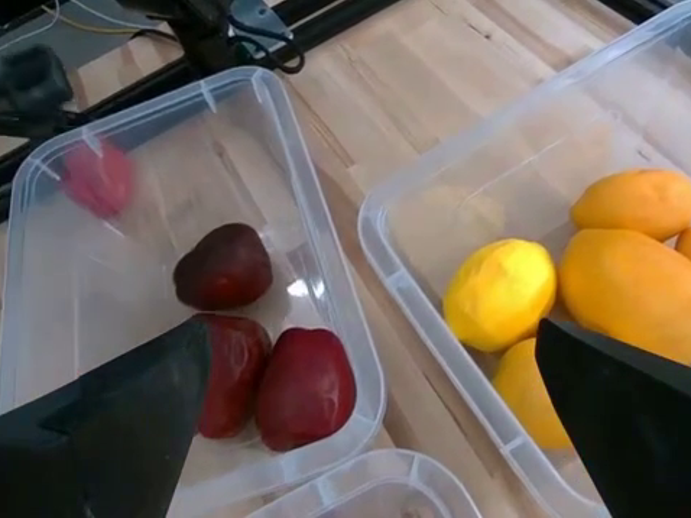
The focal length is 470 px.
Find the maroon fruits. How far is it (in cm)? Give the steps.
Position in the image: (259, 358)
Edge pixels: (233, 316), (236, 433)
Apparent size = sqrt((236 - 233)^2 + (433 - 316)^2) = 117 px
True size: about 7.9 cm
Depth = focal length * true size / apparent size = 470 * 7.9 / 117 = 31.7 cm
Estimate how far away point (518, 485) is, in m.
0.30
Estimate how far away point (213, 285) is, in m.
0.35
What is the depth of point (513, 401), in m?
0.27
